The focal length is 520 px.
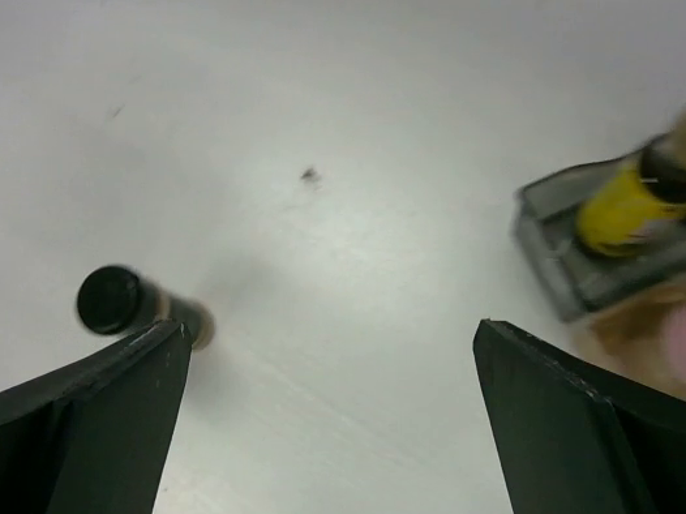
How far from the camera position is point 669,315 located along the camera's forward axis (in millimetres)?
256

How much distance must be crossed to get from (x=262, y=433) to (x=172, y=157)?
0.763 ft

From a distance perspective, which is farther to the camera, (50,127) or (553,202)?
(50,127)

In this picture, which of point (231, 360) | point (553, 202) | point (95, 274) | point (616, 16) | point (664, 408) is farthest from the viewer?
point (616, 16)

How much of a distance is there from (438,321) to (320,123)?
0.591 feet

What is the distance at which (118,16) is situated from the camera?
1.568 feet

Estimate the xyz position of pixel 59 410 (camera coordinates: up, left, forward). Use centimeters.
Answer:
(-2.5, 4.6, 8.1)

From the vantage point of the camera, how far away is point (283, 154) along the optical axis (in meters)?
0.40

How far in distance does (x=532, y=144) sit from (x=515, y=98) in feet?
0.13

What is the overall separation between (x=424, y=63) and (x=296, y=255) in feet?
0.60

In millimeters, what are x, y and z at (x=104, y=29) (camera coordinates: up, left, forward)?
(215, 225, 476)

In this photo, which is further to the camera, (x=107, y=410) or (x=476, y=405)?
(x=476, y=405)

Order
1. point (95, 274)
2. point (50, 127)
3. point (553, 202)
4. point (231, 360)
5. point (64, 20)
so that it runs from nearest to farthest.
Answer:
1. point (95, 274)
2. point (553, 202)
3. point (231, 360)
4. point (50, 127)
5. point (64, 20)

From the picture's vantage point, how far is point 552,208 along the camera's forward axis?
0.33 m

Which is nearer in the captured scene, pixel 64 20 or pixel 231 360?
pixel 231 360

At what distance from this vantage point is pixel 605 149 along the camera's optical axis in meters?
0.36

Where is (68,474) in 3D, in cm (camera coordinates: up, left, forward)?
(-3.6, 4.6, 8.4)

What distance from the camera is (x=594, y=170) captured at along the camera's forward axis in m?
0.30

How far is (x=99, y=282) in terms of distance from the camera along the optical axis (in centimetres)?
28.3

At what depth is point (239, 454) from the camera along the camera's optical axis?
0.34 metres

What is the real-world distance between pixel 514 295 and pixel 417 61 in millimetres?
198

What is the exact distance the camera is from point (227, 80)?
434 millimetres

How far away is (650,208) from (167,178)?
339 millimetres
